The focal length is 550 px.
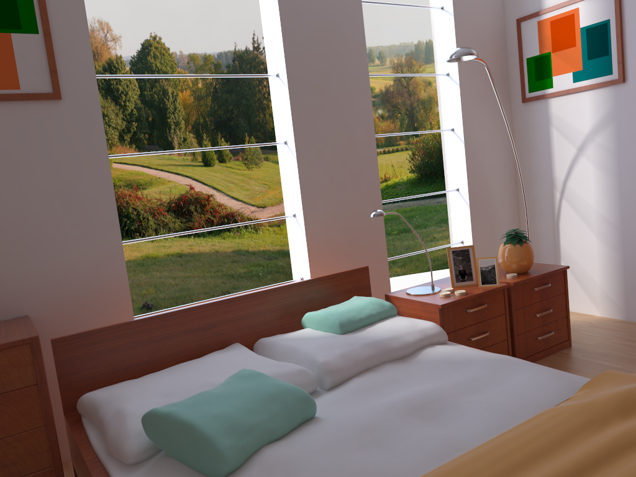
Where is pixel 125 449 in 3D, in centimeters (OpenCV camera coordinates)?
(-53, 58, 151)

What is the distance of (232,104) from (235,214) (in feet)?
3.09

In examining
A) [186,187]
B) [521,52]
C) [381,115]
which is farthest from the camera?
[381,115]

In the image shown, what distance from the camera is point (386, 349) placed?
6.71 ft

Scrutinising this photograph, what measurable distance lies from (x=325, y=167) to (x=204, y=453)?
1.75 meters

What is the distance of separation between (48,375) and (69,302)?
11.7 inches

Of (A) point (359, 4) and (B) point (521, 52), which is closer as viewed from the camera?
(A) point (359, 4)

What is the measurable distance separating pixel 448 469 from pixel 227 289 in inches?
146

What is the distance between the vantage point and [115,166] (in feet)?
14.1

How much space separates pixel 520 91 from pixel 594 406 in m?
2.56

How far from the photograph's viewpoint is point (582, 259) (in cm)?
334

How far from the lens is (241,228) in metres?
4.82

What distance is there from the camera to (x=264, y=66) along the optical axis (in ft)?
15.8

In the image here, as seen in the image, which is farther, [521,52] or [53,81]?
[521,52]

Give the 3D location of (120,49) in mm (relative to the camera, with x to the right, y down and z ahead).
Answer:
(-1533, -1465, 4281)

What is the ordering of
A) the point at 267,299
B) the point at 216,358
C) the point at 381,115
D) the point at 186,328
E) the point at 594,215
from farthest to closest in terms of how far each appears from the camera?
the point at 381,115 → the point at 594,215 → the point at 267,299 → the point at 186,328 → the point at 216,358

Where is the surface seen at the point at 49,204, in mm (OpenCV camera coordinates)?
(-1057, -136, 2166)

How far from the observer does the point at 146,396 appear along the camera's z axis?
5.78 feet

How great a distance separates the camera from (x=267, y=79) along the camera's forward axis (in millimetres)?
4827

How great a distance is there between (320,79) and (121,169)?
7.16ft

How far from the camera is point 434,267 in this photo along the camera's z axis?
5.40 metres

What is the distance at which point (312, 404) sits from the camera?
166 cm

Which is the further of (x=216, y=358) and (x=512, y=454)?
(x=216, y=358)
